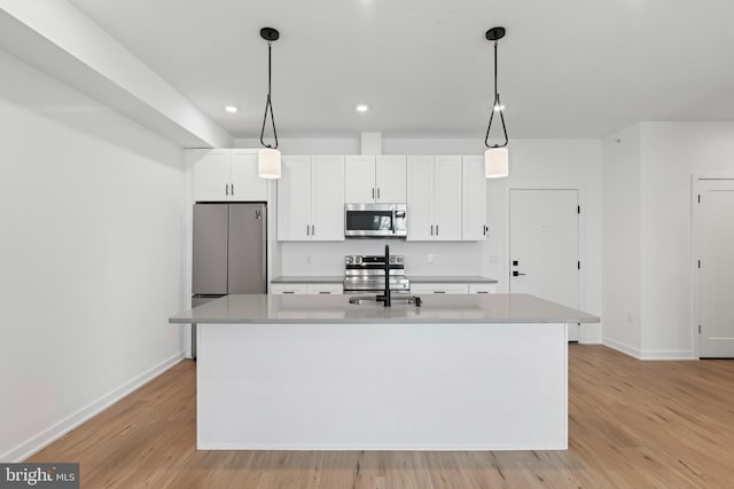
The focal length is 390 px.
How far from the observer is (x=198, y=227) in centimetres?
433

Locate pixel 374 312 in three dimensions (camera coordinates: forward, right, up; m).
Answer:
(2.39, 0.05, -0.42)

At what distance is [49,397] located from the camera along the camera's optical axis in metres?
2.56

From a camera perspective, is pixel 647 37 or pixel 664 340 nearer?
pixel 647 37

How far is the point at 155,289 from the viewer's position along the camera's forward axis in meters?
3.85

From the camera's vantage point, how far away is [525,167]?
511cm

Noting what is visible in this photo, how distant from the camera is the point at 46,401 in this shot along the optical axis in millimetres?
2531

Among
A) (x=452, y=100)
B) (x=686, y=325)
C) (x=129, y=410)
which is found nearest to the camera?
(x=129, y=410)

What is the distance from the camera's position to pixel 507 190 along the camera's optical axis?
5.10m

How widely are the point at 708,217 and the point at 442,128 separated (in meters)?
3.20

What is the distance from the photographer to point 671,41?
2678 mm

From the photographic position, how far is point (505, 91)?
11.6ft

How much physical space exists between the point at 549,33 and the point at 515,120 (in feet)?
6.09

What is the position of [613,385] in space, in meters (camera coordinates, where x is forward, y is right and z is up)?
(3.57, 2.27, -1.30)

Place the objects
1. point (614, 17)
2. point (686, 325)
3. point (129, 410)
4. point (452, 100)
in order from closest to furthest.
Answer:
point (614, 17), point (129, 410), point (452, 100), point (686, 325)

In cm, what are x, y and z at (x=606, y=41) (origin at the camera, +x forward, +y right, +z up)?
(268, 166, 141)

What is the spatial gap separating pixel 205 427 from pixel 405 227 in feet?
9.61

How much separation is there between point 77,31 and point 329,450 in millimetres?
2973

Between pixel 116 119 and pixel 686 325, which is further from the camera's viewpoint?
pixel 686 325

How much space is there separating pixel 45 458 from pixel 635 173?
19.3 ft

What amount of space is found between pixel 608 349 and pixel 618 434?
251cm

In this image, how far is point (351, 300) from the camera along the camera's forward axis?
9.37 ft

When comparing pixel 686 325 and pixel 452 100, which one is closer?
pixel 452 100
